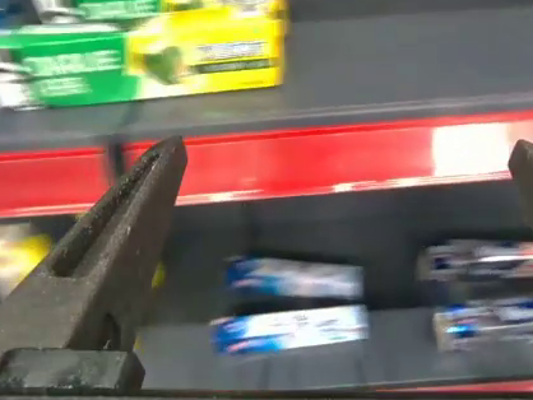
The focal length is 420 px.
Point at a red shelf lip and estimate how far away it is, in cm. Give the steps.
Pixel: (305, 162)
Endpoints: (447, 118), (452, 182)
Span in the image = √((452 - 447)² + (182 - 118)²) = 64 px
Physical span ≈ 4.1 cm
Distance from the camera = focal length × physical span / span in the image = 420 × 4.1 / 64 = 26.9 cm
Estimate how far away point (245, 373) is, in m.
0.530
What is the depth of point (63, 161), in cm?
24.5
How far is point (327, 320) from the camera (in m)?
0.547
